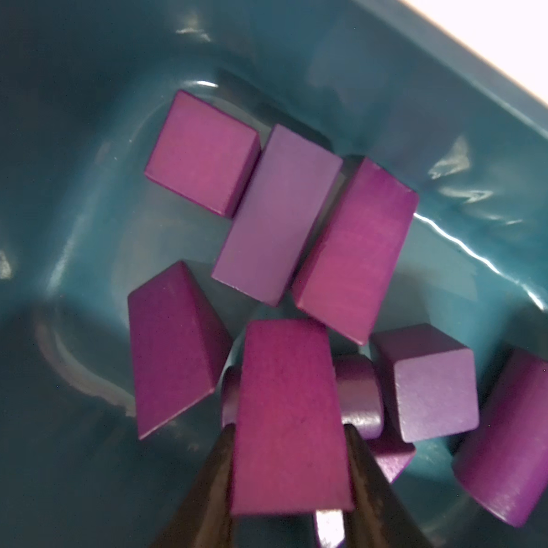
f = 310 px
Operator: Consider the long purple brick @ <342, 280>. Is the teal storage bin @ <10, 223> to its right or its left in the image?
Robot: left
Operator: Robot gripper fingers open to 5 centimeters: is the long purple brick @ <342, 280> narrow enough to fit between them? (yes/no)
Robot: yes
